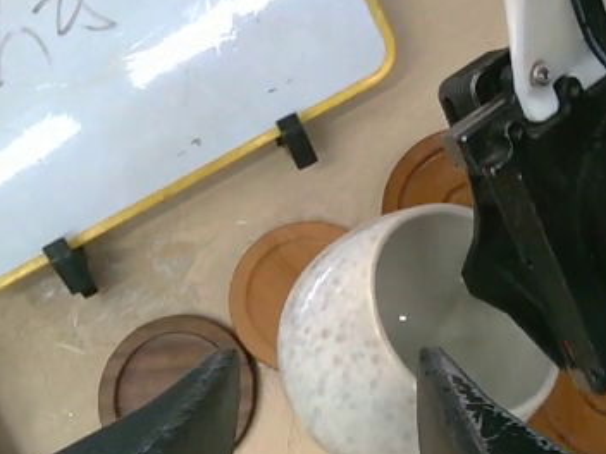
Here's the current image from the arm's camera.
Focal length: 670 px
nearer to lens (the surface at (157, 138) / the surface at (307, 363))	The surface at (307, 363).
depth reading for the surface at (14, 42)	0.367 m.
the surface at (198, 260) depth estimate	0.407 m.
the surface at (448, 267) distance to camera	0.265 m.
more remote of the surface at (262, 379) and the surface at (532, 344)	The surface at (262, 379).
measured distance the surface at (307, 363) to the surface at (532, 344)	0.082 m.
est. distance the surface at (198, 260) to the surface at (262, 379)	0.081 m.
